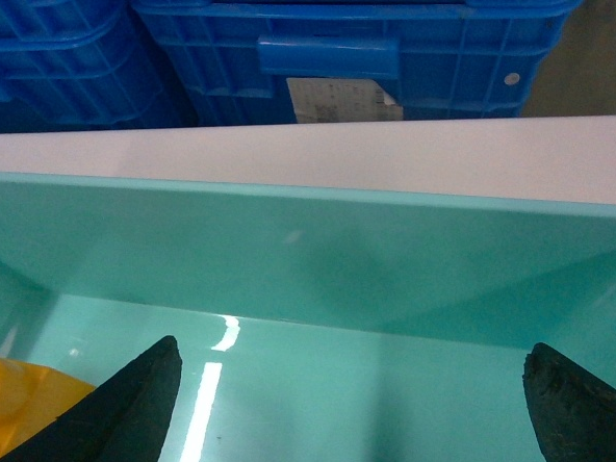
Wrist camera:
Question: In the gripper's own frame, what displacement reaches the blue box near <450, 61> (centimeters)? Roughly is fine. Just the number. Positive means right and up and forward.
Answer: [+8, +4, +25]

